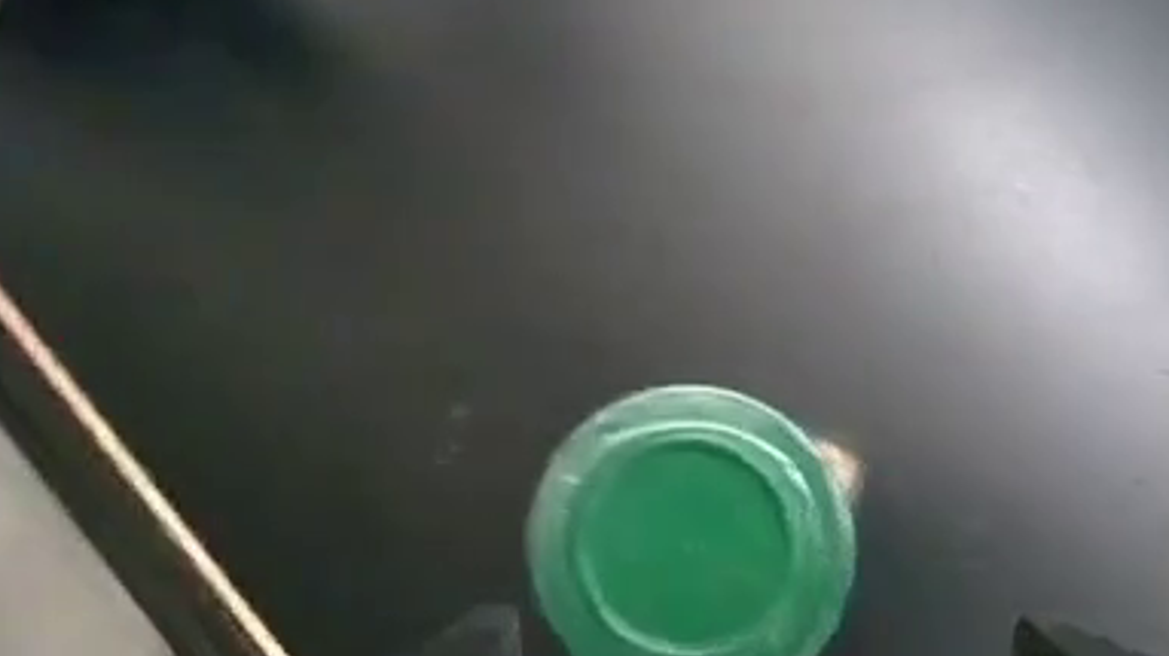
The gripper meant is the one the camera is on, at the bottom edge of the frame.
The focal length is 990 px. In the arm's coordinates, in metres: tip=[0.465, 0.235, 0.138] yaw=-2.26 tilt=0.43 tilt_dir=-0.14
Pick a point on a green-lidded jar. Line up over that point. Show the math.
Green-lidded jar: pixel (685, 611)
Spot straight below the gripper: (798, 620)
Error right in the picture ≈ -0.016 m
Error up in the picture ≈ 0.000 m
Picture right, in the arm's axes = (cos(yaw), sin(yaw)) = (cos(-2.26), sin(-2.26)) = (-0.636, -0.772)
Picture up, in the arm's axes = (-sin(yaw), cos(yaw)) = (0.772, -0.636)
Move = error right × picture right + error up × picture up = -0.016 × (-0.636, -0.772) + 0.000 × (0.772, -0.636) = (0.010, 0.012) m
Goal = tip + move = (0.465, 0.235) + (0.010, 0.012) = (0.475, 0.247) m
Length of the move = √(0.010² + 0.012²) = 0.016 m
Already lined up (within 0.02 m)? 0.016 < 0.02, so yes
